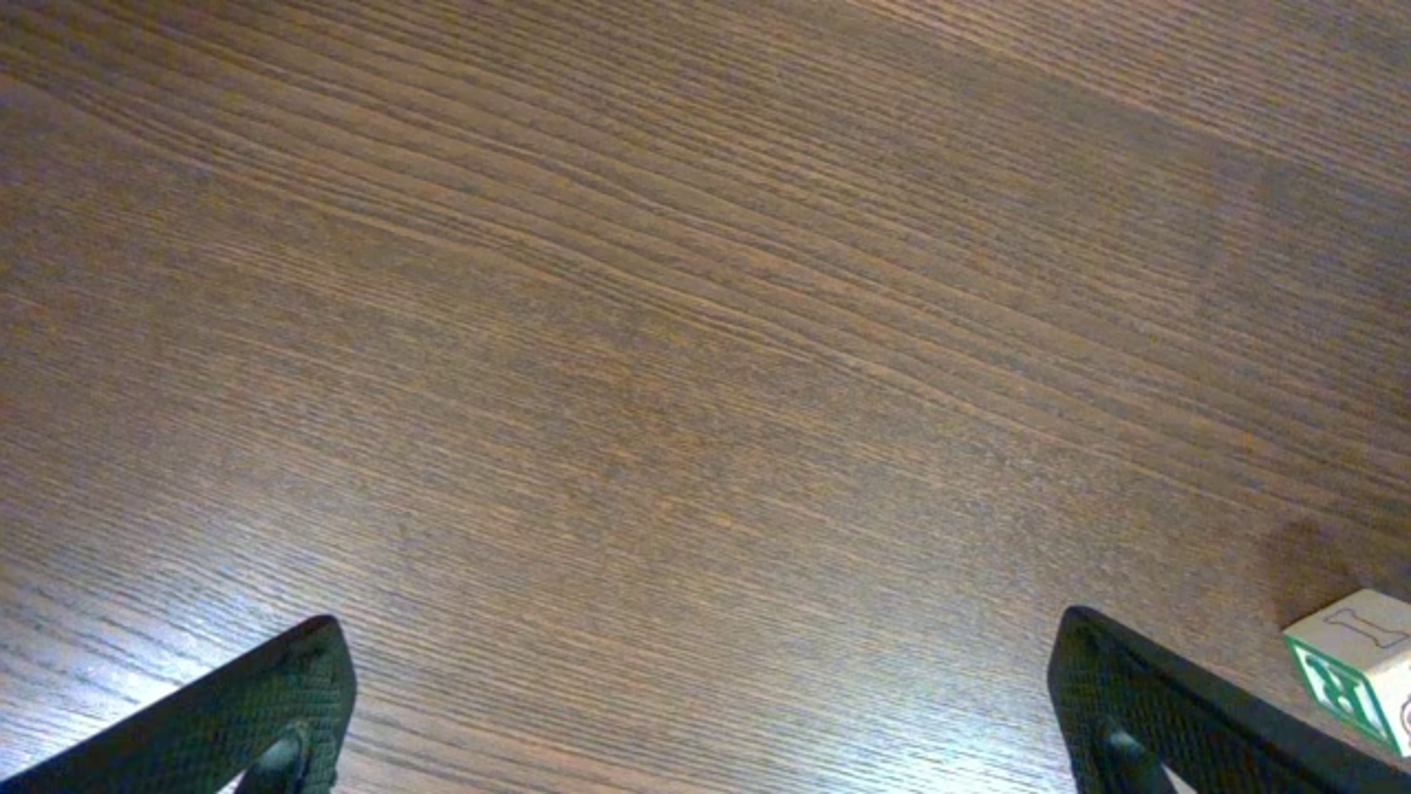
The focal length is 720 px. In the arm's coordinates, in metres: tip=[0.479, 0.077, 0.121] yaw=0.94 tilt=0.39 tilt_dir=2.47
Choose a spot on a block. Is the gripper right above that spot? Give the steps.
Block: at (1350, 642)
Where the gripper would land: (697, 480)
Offset right in the picture ≈ 0.197 m
Offset up in the picture ≈ -0.046 m
Picture right, in the arm's axes = (cos(yaw), sin(yaw)) = (cos(0.94), sin(0.94)) = (0.590, 0.808)
Picture up, in the arm's axes = (-sin(yaw), cos(yaw)) = (-0.808, 0.590)
Move = offset right × picture right + offset up × picture up = 0.197 × (0.590, 0.808) + (-0.046) × (-0.808, 0.590) = (0.153, 0.132) m
New position = tip + move = (0.479, 0.077) + (0.153, 0.132) = (0.632, 0.209) m
Distance to move = √(0.153² + 0.132²) = 0.202 m
Lined up (within 0.02 m)? 0.202 ≥ 0.02, so no
